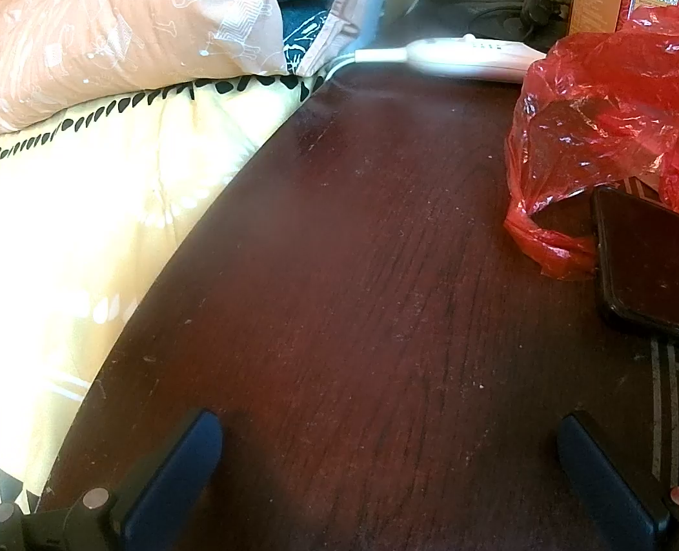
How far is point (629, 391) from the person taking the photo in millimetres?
102

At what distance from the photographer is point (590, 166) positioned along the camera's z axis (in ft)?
0.509

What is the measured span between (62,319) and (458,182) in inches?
10.39

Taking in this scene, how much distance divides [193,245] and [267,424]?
9.2cm

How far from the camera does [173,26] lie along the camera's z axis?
0.233 metres

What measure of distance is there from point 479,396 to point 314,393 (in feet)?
0.166

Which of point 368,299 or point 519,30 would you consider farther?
point 519,30

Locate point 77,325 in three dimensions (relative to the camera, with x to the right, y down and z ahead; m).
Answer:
(-0.175, 0.029, 0.220)

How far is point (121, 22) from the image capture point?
0.776 feet

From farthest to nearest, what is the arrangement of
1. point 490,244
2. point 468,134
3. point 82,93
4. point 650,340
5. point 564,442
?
point 82,93
point 468,134
point 490,244
point 650,340
point 564,442

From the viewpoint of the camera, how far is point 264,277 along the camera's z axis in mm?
152

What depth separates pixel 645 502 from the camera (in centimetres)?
5.1

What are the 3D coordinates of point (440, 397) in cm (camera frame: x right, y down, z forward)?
(3.0, 3.7, 11.3)

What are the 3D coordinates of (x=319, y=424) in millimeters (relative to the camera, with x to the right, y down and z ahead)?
(-7, 44, 112)

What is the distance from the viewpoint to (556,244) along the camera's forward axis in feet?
0.460

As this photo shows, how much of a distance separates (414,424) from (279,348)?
0.051 m

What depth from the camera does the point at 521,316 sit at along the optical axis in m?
0.127

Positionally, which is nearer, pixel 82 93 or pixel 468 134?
pixel 468 134

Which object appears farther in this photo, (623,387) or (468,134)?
(468,134)

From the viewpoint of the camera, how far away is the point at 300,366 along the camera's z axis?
12.6 cm

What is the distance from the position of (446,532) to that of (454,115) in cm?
21.7

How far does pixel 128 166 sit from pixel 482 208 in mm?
265

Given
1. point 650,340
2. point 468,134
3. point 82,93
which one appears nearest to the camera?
point 650,340
